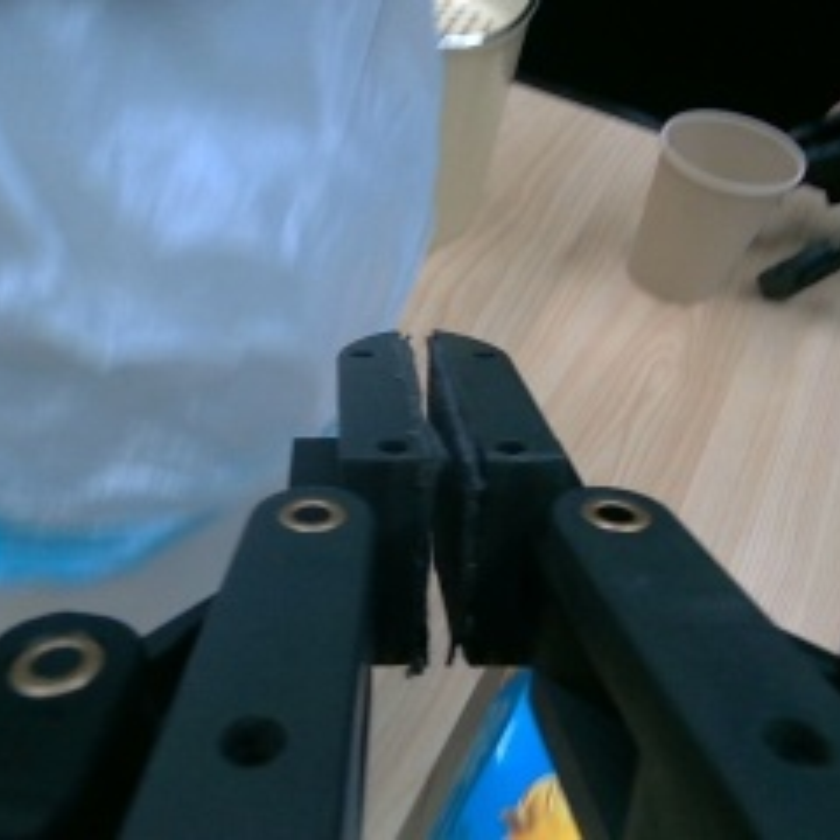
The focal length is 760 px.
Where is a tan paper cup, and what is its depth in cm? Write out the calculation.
Location: (701, 190)
Endpoints: (695, 299), (741, 115)
Span in the image = √((741 − 695)² + (299 − 115)²) = 190 px
Actual span ≈ 10.0 cm
Depth = focal length × actual span ÷ span in the image = 760 × 10.0 ÷ 190 = 40.0 cm
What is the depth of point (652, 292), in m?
0.44
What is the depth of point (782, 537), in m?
0.34
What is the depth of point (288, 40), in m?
0.11
